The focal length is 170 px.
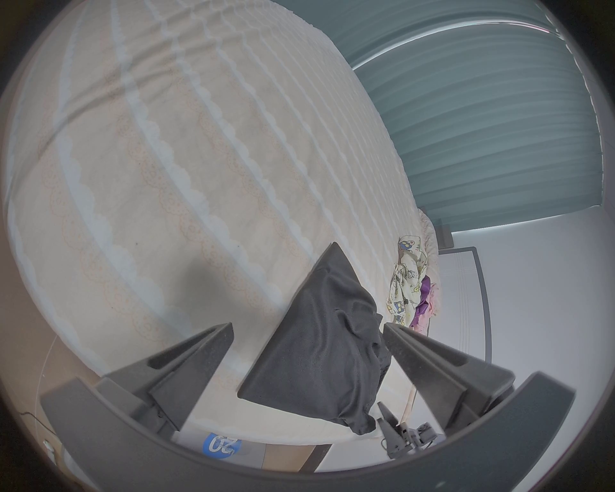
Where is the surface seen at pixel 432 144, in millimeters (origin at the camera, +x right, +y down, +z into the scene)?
(1038, -845, 1034)

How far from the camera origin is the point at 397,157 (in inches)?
36.06

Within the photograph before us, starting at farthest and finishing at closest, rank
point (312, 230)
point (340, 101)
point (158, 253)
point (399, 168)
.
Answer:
point (399, 168) → point (340, 101) → point (312, 230) → point (158, 253)

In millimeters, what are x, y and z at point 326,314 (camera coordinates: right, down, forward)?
(24, 84, 196)

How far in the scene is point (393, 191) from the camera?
61.7 centimetres

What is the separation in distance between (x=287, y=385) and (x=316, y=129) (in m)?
0.397

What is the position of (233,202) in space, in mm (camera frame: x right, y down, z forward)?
(-71, -42, 151)

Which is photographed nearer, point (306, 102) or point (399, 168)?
point (306, 102)

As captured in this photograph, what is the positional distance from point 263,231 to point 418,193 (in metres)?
1.732

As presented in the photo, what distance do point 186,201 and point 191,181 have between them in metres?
0.020

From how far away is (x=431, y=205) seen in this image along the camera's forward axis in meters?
1.395

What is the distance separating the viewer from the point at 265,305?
0.161m

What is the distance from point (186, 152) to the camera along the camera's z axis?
0.388 feet

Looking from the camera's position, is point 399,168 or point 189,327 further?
point 399,168

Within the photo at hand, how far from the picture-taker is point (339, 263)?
239mm

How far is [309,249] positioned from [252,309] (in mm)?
106

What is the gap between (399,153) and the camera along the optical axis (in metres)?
1.236

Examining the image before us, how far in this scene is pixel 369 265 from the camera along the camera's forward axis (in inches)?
13.54

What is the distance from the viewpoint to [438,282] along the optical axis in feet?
2.843

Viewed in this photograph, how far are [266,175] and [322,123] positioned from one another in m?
0.218

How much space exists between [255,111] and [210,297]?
229 millimetres

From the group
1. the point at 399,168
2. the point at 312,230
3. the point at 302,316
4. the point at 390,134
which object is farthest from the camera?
the point at 390,134

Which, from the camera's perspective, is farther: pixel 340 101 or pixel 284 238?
pixel 340 101
